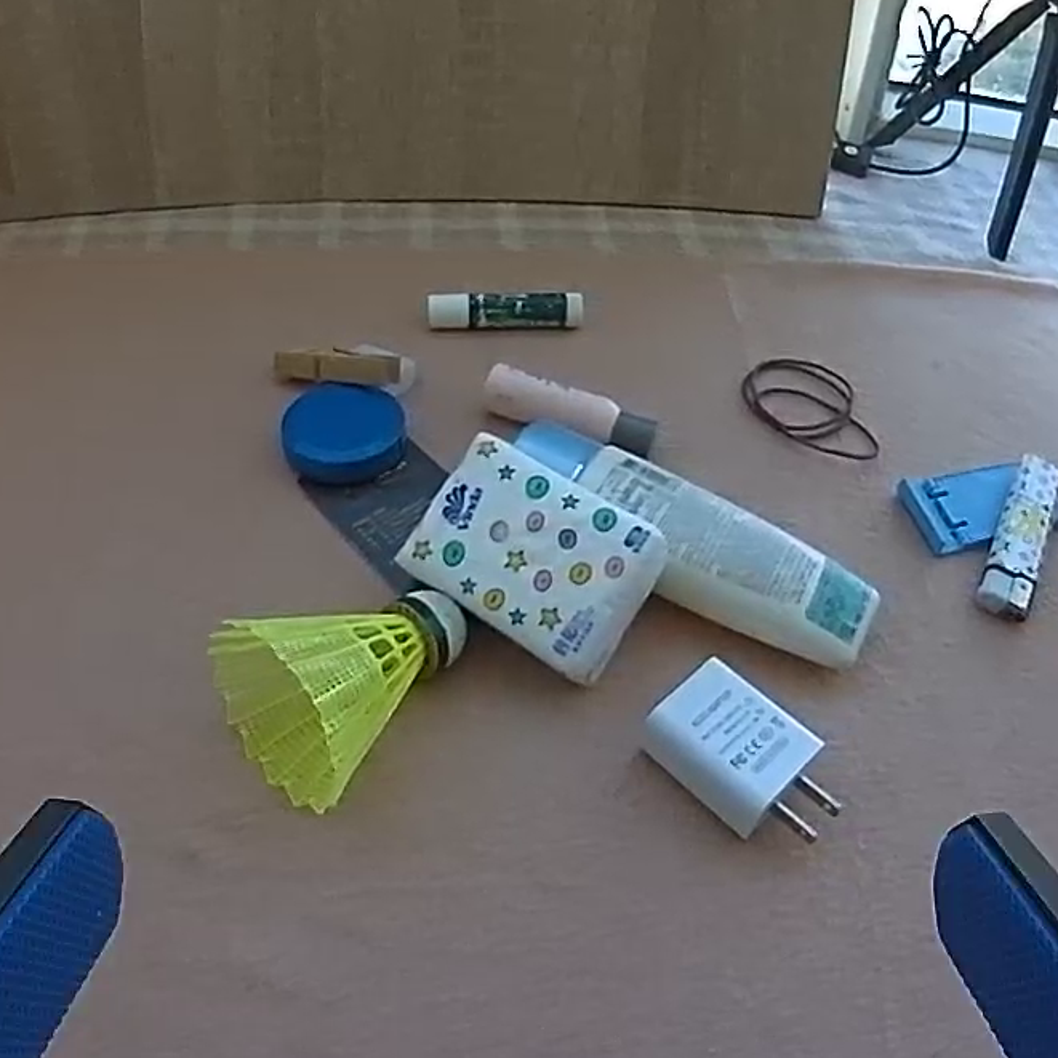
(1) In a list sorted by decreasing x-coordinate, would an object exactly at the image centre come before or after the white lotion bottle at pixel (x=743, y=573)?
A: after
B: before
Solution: A
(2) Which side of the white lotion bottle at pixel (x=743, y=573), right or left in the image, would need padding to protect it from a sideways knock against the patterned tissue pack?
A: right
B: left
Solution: B
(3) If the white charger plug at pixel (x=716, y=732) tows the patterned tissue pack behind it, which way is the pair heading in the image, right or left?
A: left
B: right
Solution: B
